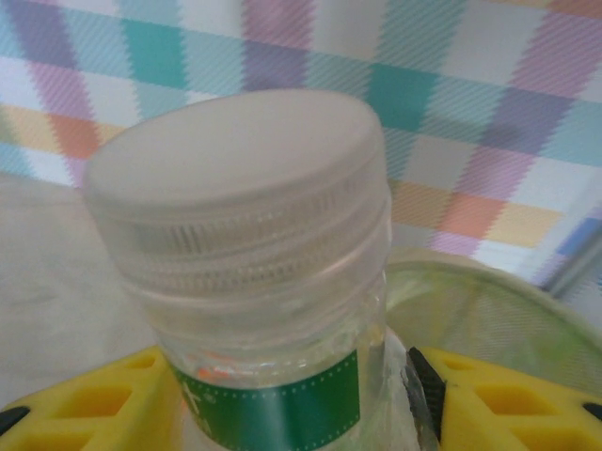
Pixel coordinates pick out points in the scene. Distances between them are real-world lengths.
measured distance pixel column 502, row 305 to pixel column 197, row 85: 49 centimeters
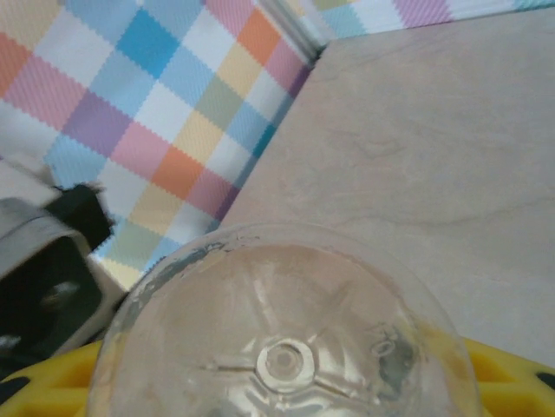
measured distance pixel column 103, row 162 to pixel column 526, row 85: 66 centimeters
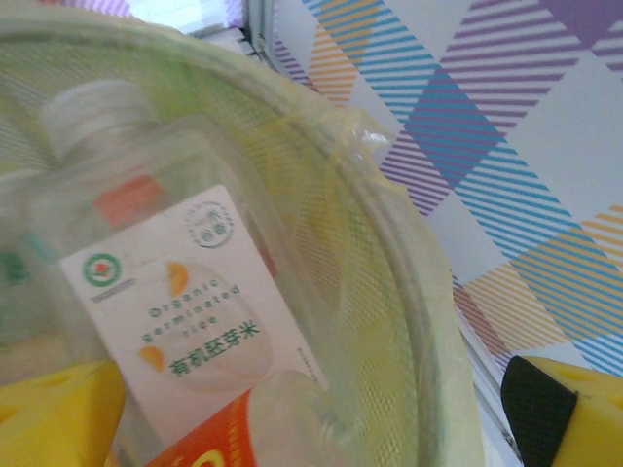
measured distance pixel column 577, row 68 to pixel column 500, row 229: 15 centimeters
